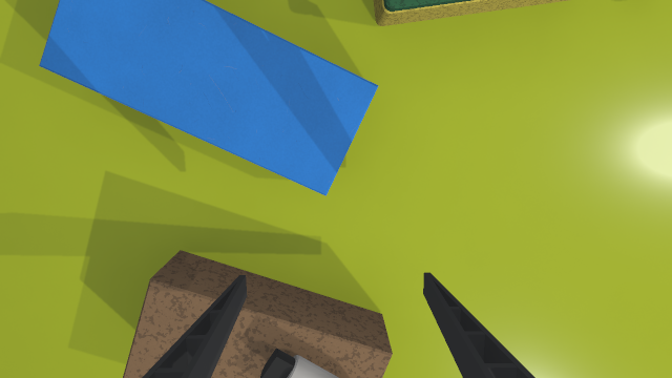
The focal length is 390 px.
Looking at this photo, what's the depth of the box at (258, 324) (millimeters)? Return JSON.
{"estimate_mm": 154}
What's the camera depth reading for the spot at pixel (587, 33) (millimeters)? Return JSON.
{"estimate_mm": 165}
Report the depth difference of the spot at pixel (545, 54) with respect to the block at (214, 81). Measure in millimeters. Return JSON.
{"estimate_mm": 27}
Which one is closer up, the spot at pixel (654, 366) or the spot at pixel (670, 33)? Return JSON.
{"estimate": "spot at pixel (670, 33)"}
